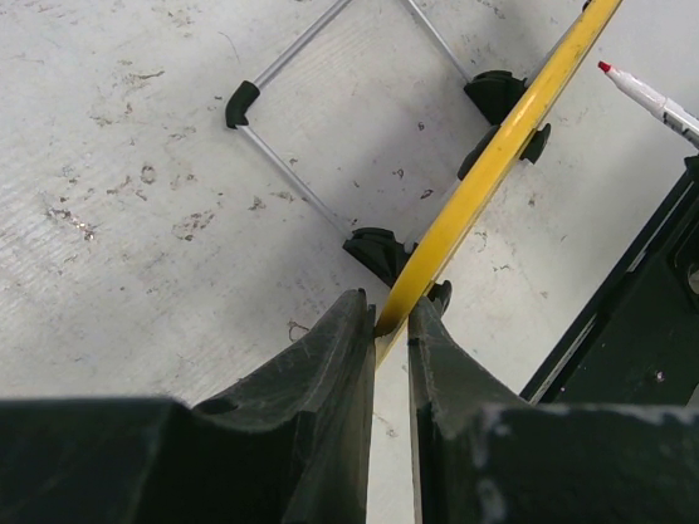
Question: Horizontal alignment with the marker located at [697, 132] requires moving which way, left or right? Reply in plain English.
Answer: The side of the gripper that the marker located at [697, 132] is on is the right.

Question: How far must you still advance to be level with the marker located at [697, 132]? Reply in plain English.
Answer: Looking down the gripper's axis, the fingertips are behind the marker located at [697, 132] by 0.114 m.

